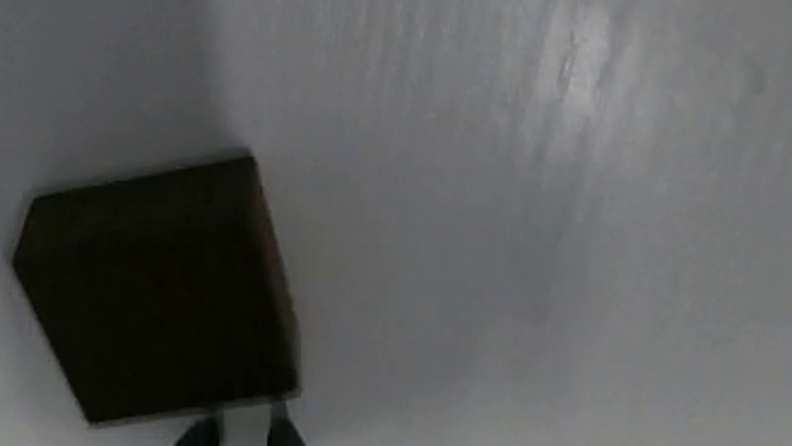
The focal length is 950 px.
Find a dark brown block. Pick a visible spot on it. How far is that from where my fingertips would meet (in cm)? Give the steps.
Where the fingertips would meet: pixel (240, 439), depth ≈ 14.9 cm
Dark brown block: pixel (150, 273), depth ≈ 10.8 cm
Forward = object depth − fingertip depth = 10.8 − 14.9 = -4.1 cm
Right of the fingertips ≈ -0.9 cm
Down from the fingertips ≈ -2.4 cm
Total distance = √(forward² + right² + down²) = √((-4.1)² + (-0.9)² + (-2.4)²) = 4.8 cm
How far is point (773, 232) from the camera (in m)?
0.124
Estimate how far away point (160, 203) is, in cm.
10.9
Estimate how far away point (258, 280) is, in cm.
10.9
